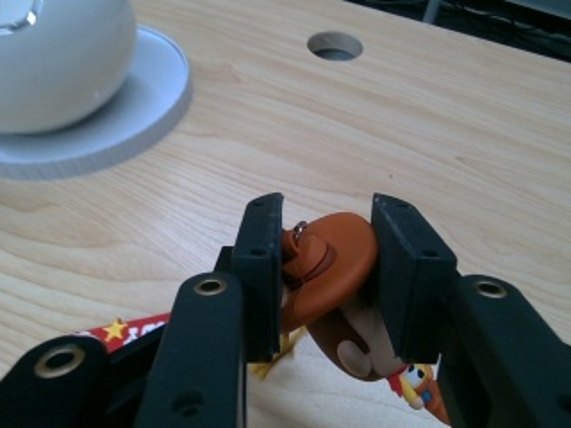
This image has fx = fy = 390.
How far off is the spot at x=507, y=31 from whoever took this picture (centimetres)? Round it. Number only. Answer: 161
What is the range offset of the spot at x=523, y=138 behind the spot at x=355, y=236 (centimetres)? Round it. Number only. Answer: 17
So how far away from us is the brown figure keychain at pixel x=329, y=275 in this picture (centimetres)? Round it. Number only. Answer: 9
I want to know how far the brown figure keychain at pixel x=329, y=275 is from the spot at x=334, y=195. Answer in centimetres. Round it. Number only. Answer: 15
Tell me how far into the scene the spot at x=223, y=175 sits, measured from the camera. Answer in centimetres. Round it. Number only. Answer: 25
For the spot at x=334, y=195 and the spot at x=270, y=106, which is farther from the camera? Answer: spot at x=270, y=106
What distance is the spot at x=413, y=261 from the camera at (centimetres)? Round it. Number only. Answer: 7
